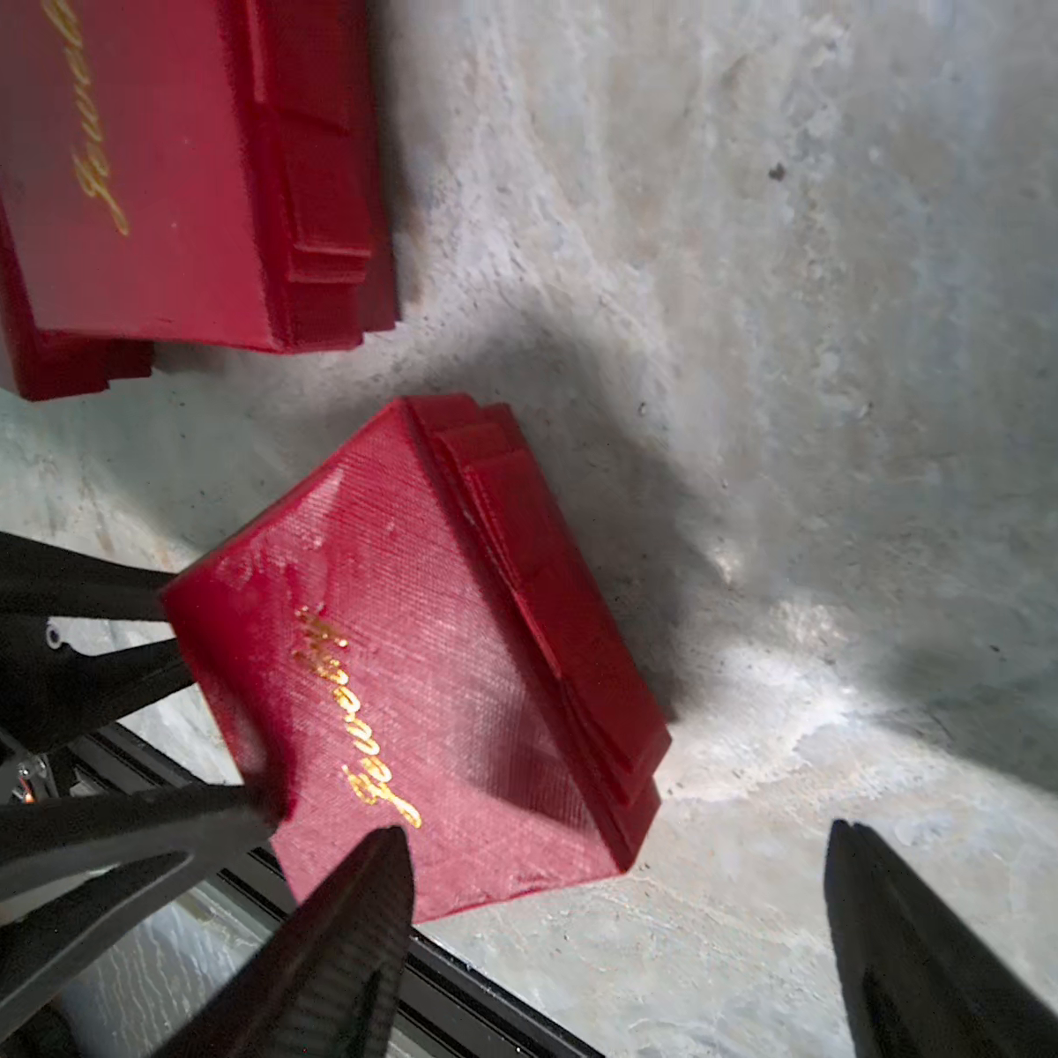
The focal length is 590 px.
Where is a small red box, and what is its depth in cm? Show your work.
Position in the image: (411, 663)
Edge pixels: (321, 467), (520, 894)
Apparent span = √((520 - 321)² + (894 - 467)²) = 471 px
Actual span ≈ 8.6 cm
Distance = focal length × actual span / apparent span = 590 × 8.6 / 471 = 10.8 cm
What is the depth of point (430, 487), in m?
0.10
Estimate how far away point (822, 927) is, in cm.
13.3
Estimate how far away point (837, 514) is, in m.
0.11
